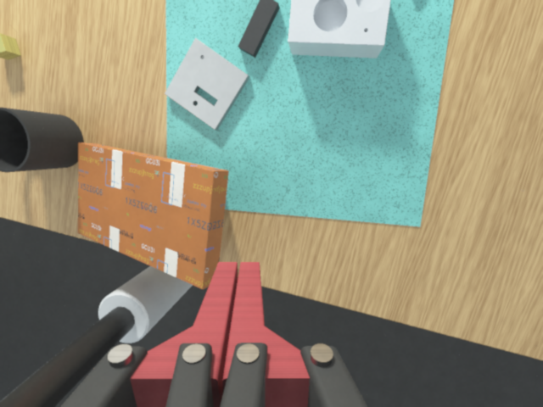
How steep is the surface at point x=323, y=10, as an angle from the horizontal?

1 degree.

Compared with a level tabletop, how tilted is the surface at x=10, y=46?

90 degrees.

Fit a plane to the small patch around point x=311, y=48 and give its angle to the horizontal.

90 degrees.

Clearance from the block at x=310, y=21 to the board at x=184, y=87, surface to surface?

0.06 m.

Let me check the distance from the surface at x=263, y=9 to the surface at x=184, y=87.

0.14 m.

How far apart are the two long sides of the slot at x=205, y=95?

0.01 m.

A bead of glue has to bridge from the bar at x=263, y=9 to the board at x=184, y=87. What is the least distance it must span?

0.02 m.

